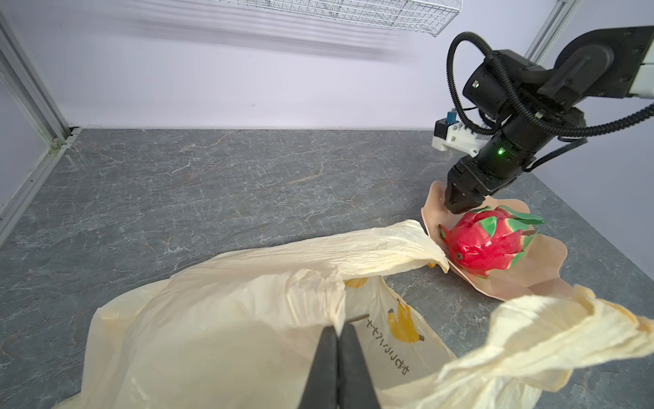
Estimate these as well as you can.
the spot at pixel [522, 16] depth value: 0.632 m.
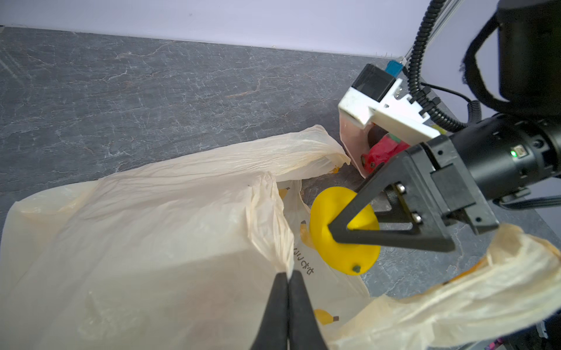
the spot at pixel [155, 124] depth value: 0.358 m.
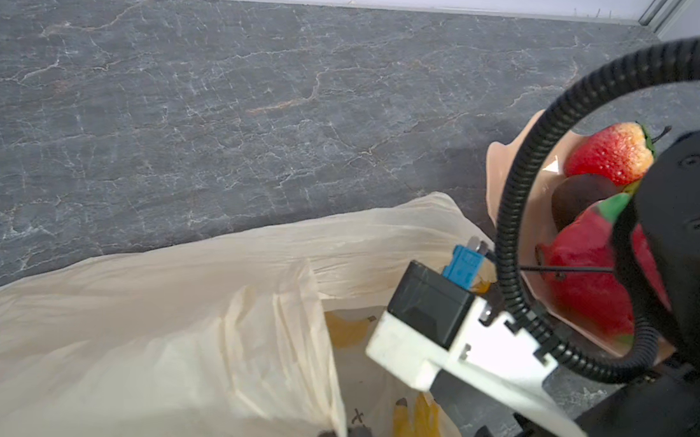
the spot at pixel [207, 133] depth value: 0.425 m.
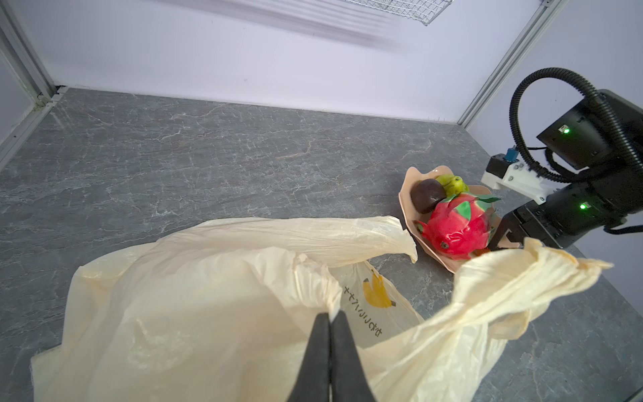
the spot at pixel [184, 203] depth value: 0.371 m.
